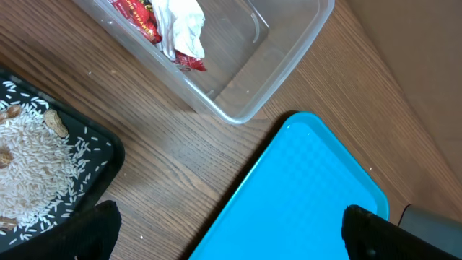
**The gripper needs to line up with the black tray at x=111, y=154; what side-to-side move does that take?
A. right 4.9 inches B. left 4.9 inches**
B

**Quick one: depth of the black tray?
A. 9.5 inches B. 1.1 inches C. 4.6 inches D. 2.2 inches**
A

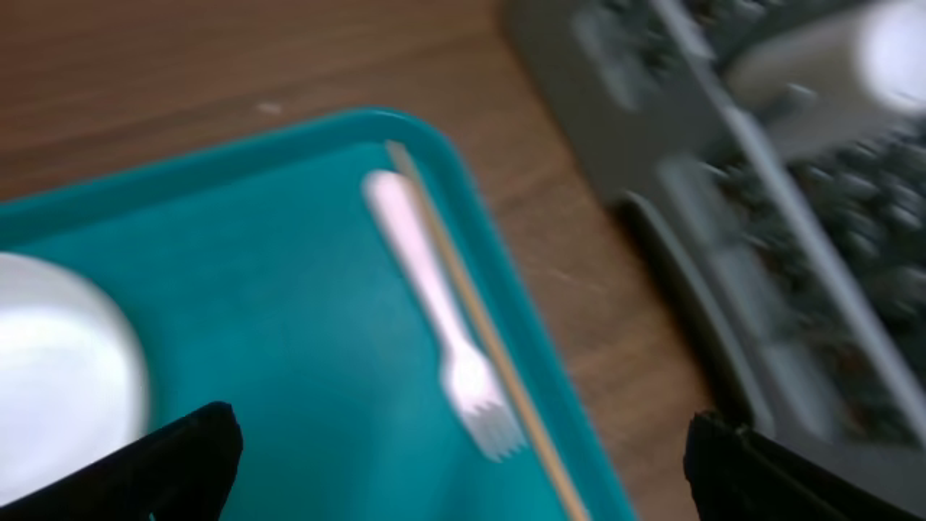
**The gripper needs to line up with the teal tray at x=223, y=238; what side-to-side move does that take?
A. left 4.8 inches B. right 4.8 inches**
A

**Quick one: depth of the teal tray?
A. 38.6 inches B. 24.0 inches C. 14.9 inches D. 9.3 inches**
D

